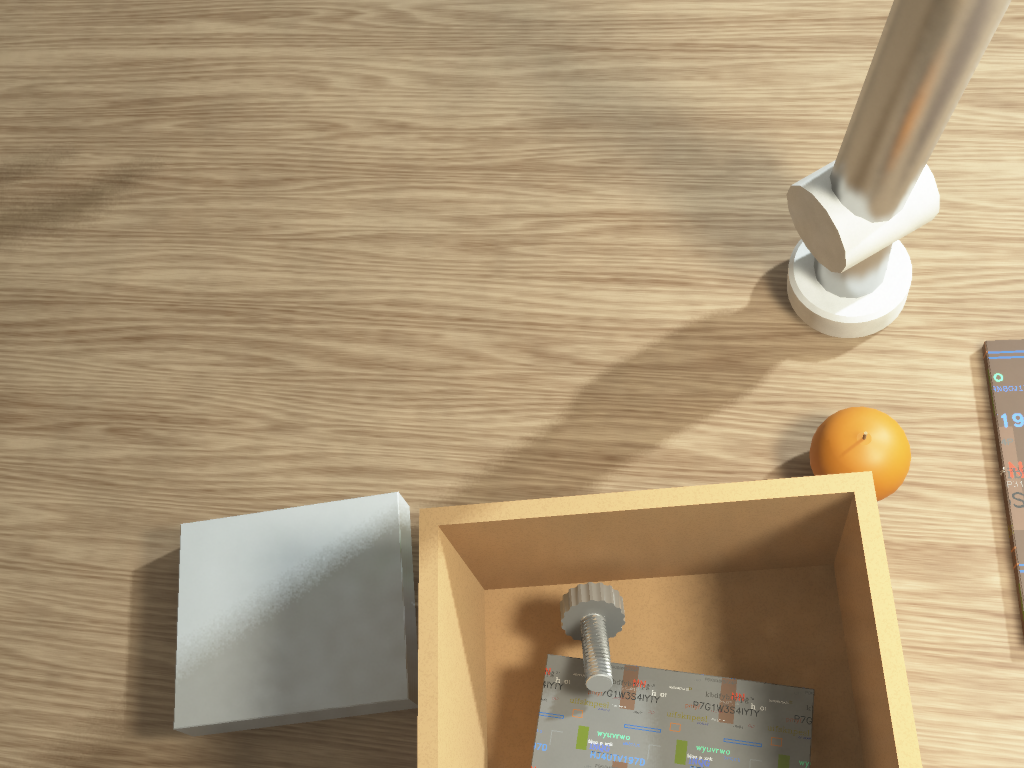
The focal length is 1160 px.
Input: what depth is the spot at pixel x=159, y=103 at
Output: I'd estimate 48.0 in.
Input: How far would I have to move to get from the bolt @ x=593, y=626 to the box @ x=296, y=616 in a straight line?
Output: About 9.4 in apart.
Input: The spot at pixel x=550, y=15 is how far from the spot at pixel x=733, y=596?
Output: About 24.5 in, straight-line.
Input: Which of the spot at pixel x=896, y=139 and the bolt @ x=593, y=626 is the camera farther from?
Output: The bolt @ x=593, y=626.
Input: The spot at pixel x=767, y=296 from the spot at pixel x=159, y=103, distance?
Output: About 26.2 in apart.
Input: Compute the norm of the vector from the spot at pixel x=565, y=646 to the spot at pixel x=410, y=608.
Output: roughly 5.0 in
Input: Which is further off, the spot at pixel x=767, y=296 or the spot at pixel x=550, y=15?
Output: Looks like the spot at pixel x=550, y=15.
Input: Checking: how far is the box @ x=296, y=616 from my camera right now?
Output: Somewhere near 36.0 in.
